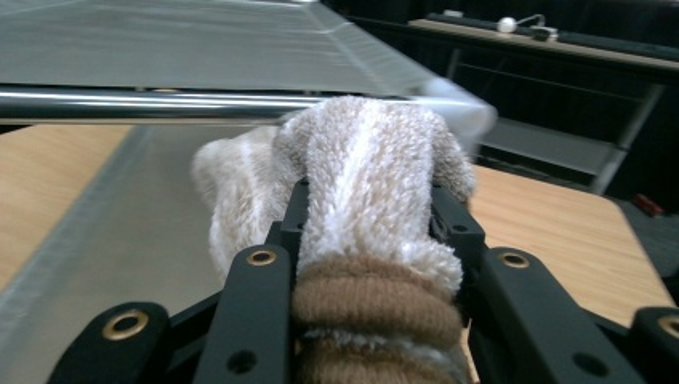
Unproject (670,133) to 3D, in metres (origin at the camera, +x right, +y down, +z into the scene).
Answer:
(1.437, -0.253, 1.501)

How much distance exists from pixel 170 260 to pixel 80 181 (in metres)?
0.19

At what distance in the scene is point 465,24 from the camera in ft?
4.20

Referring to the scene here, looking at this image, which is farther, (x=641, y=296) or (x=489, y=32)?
(x=489, y=32)

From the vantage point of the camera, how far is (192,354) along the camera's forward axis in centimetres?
6.4

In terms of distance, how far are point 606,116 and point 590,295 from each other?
144.9cm

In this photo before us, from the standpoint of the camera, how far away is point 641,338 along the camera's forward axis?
58mm

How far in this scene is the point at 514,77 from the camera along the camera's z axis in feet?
5.07

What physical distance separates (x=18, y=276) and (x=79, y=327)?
0.09 meters

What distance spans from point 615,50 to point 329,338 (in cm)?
135.0

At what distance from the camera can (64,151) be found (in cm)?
44.9

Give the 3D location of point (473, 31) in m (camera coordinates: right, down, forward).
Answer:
(0.457, -0.547, 1.176)

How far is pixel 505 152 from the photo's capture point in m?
1.58

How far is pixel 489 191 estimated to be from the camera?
1.525 feet

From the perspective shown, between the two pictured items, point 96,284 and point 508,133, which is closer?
point 96,284

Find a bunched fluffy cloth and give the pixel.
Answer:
(361,184)

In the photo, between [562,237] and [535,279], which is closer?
[535,279]

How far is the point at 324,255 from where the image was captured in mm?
72
